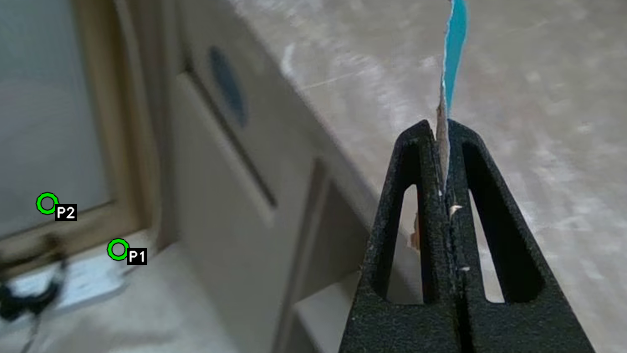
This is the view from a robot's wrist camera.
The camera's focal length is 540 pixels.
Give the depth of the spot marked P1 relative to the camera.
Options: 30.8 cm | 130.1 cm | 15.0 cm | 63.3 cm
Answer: 130.1 cm
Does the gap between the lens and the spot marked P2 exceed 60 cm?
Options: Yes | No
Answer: Yes
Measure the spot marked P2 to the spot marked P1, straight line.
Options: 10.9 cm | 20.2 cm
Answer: 20.2 cm
